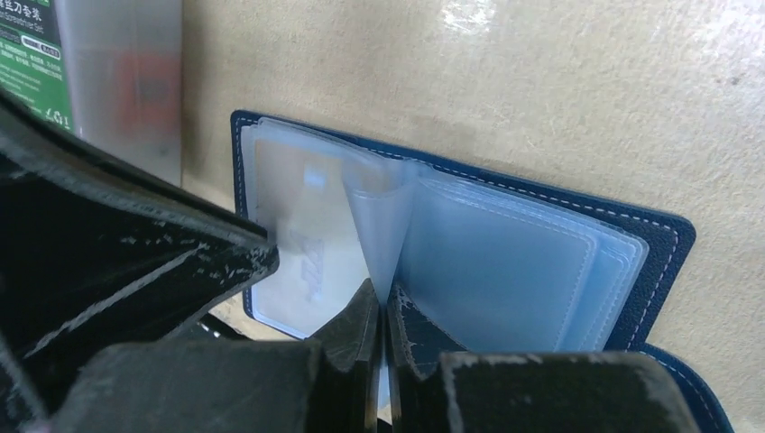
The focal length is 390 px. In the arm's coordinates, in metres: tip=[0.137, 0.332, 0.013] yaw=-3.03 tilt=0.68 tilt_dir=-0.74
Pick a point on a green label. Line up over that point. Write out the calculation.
Green label: at (32, 72)
Going straight down, the gripper lands at: (389, 287)
Gap right in the image ≈ -0.124 m
Gap up in the image ≈ 0.078 m
Image right, in the arm's axes = (cos(yaw), sin(yaw)) = (cos(-3.03), sin(-3.03)) = (-0.994, -0.111)
Image up, in the arm's axes = (-sin(yaw), cos(yaw)) = (0.111, -0.994)
Move = gap right × image right + gap up × image up = -0.124 × (-0.994, -0.111) + 0.078 × (0.111, -0.994) = (0.132, -0.064) m
New position = tip + move = (0.137, 0.332) + (0.132, -0.064) = (0.269, 0.268) m
Length of the move = √(0.132² + (-0.064)²) = 0.147 m
Lined up to begin with (within 0.02 m)? 0.147 ≥ 0.02, so no
